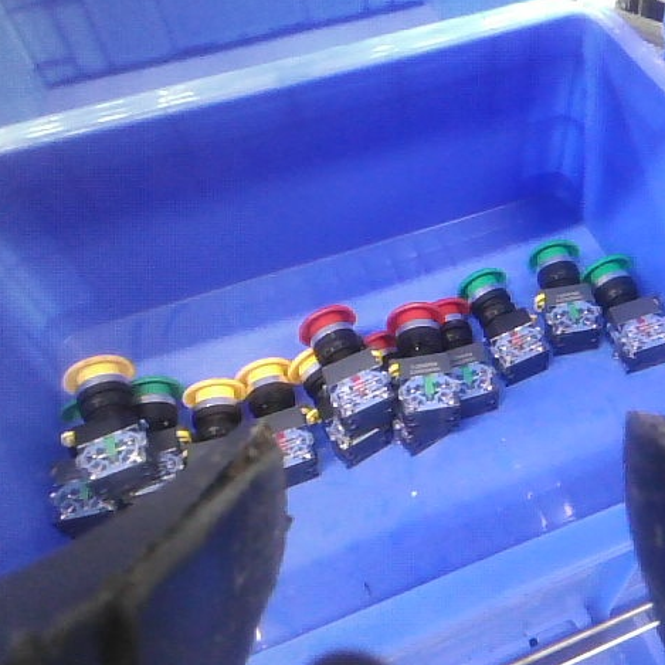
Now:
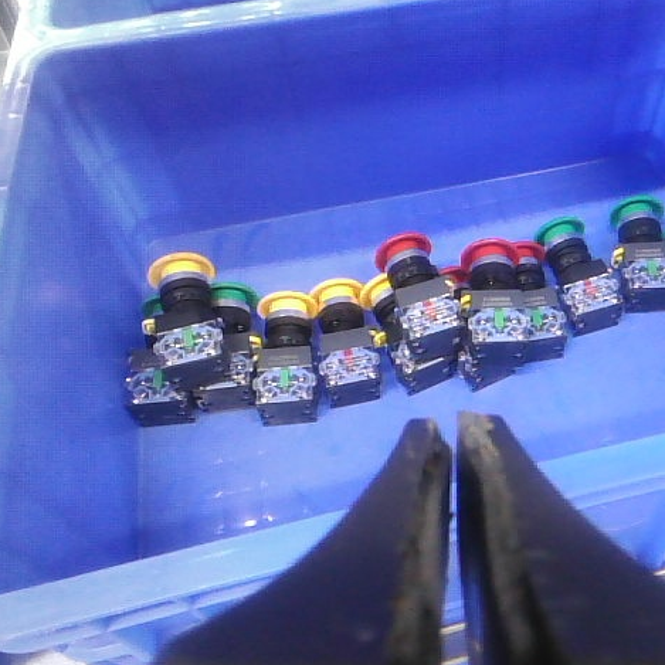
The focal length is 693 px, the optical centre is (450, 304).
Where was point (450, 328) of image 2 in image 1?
[380, 401]
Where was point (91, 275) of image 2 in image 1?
[2, 393]
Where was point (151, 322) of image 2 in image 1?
[70, 434]
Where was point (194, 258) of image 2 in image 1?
[110, 359]
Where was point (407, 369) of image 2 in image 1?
[343, 445]
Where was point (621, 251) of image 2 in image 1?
[543, 297]
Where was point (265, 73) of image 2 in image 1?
[165, 162]
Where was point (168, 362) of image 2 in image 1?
[92, 475]
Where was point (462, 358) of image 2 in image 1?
[397, 426]
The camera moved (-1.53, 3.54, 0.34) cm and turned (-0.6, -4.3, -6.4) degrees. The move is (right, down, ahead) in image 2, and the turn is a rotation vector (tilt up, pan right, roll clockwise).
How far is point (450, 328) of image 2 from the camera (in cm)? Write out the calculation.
In image 1: (380, 401)
Lens distortion: small
Corrected for the turn = (380, 401) rotated by (0.6, 4.3, 6.4) degrees = (422, 388)
Parallax in y = 388 - 328 = 60 px
Pixels from centre = 388 - 304 = 84 px
Depth = (focal length * move down - pixels from centre * move ahead) / parallax = (693 * 3.54 - 84 * 0.34) / 60 = (2453.22 - 28.56) / 60 = 2424.66 / 60 = 40.4 cm
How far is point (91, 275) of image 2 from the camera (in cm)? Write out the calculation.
In image 1: (2, 393)
Lens distortion: small
Corrected for the turn = (2, 393) rotated by (0.6, 4.3, 6.4) degrees = (66, 337)
Parallax in y = 337 - 275 = 62 px
Pixels from centre = 337 - 304 = 33 px
Depth = (focal length * move down - pixels from centre * move ahead) / parallax = (693 * 3.54 - 33 * 0.34) / 62 = (2453.22 - 11.22) / 62 = 2442 / 62 = 39.4 cm
